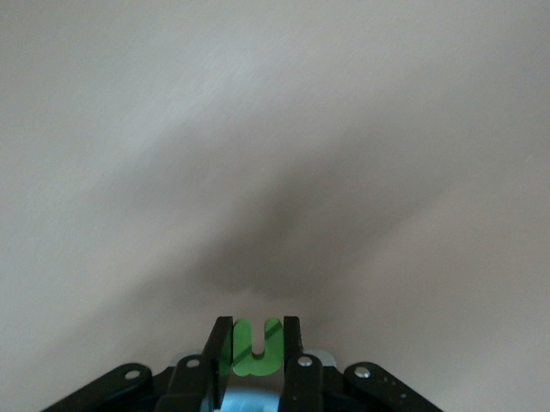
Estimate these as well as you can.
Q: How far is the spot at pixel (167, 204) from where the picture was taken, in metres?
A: Roughly 0.197 metres from the viewpoint.
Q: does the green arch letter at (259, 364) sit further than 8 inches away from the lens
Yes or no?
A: No
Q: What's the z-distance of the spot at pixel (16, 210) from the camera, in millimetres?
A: Looks like 185 millimetres.
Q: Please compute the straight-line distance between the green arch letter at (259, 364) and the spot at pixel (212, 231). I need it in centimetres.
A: Close to 8.8 centimetres.
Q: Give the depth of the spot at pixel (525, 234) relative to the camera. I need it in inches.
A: It's roughly 9.4 inches from the lens.
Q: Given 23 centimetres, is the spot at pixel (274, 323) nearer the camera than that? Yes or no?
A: Yes
